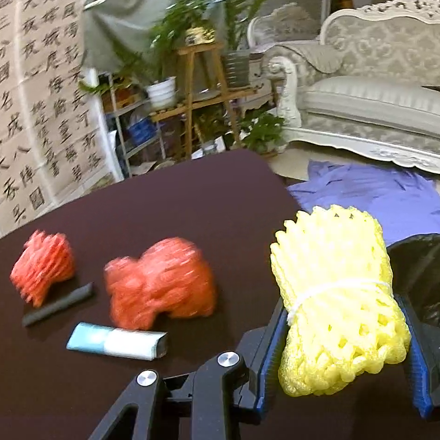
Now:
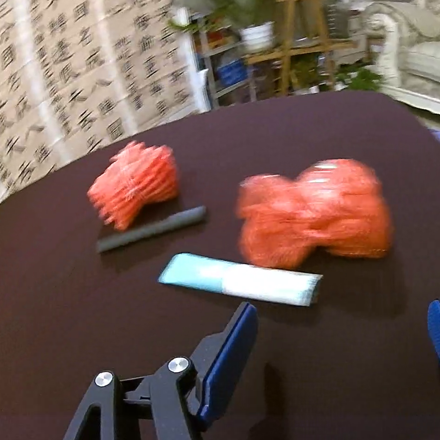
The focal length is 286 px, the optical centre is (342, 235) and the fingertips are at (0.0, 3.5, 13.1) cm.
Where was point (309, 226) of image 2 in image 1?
[151, 297]
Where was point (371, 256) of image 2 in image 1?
[202, 314]
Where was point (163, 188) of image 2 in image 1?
[62, 270]
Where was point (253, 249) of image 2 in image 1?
[120, 318]
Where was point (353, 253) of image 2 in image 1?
[187, 313]
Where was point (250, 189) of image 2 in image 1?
[110, 272]
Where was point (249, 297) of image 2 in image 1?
[122, 355]
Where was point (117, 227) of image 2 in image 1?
[35, 304]
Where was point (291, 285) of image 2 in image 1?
[145, 343]
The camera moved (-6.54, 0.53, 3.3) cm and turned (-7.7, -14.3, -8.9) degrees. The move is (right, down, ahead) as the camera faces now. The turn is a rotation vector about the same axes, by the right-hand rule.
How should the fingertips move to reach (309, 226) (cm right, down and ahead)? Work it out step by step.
Same point in image 1: (151, 297)
Lens distortion: too large to triangulate
Depth by eye ≈ 13.8 cm
Right of the camera = (x - centre x) · depth / focal length = (309 - 342) · 13.8 / 286 = -1.6 cm
Down from the camera = (y - centre y) · depth / focal length = (226 - 235) · 13.8 / 286 = -0.4 cm
Offset = (right, down, depth) - fingertips = (-1.6, -0.4, 13.8) - (0.0, 3.5, 13.1) = (-1.6, -3.9, 0.7) cm
Is that point where the fingertips would close? no
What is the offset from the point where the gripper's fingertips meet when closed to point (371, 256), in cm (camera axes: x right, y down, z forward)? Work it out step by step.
Same point in image 1: (202, 314)
Lens distortion: too large to triangulate
Depth by eye ≈ 14.9 cm
Right of the camera = (x - centre x) · depth / focal length = (371 - 342) · 14.9 / 286 = 1.5 cm
Down from the camera = (y - centre y) · depth / focal length = (256 - 235) · 14.9 / 286 = 1.1 cm
Offset = (right, down, depth) - fingertips = (1.5, 1.1, 14.9) - (0.0, 3.5, 13.1) = (1.5, -2.4, 1.8) cm
Is that point where the fingertips would close? no
